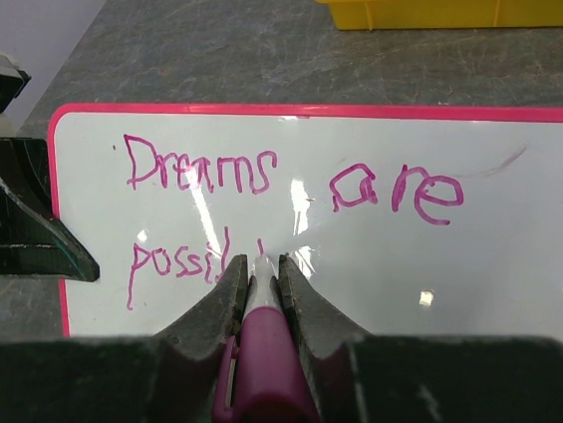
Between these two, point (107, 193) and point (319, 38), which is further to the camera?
point (319, 38)

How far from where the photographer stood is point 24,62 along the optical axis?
687 millimetres

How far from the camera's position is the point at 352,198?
19.0cm

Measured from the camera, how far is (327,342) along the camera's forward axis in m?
0.074

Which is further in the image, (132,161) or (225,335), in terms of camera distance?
(132,161)

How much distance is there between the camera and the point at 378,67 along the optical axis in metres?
0.428

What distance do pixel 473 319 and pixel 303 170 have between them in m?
0.104

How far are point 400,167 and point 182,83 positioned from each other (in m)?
0.434

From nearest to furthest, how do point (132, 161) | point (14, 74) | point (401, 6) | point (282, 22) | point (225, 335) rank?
point (225, 335) < point (132, 161) < point (14, 74) < point (401, 6) < point (282, 22)

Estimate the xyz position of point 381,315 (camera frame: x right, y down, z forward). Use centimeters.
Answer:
(4.9, 5.1, 19.1)

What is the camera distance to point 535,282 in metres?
0.160

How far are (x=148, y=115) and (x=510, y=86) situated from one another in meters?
0.323

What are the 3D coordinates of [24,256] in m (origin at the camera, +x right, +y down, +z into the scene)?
(-0.188, 0.033, 0.276)

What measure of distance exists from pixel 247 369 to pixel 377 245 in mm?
128

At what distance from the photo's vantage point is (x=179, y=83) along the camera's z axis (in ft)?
1.768

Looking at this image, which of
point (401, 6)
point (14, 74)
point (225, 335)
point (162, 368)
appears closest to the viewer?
point (162, 368)

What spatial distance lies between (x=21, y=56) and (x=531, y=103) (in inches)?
30.94

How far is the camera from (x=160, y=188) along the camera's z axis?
0.778 ft

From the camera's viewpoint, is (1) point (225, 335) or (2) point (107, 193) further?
(2) point (107, 193)

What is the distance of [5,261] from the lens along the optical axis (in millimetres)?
275

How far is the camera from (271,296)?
0.114m

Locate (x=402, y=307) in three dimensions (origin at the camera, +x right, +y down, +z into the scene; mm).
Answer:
(57, 46, 186)

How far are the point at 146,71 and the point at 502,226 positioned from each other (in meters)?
0.555
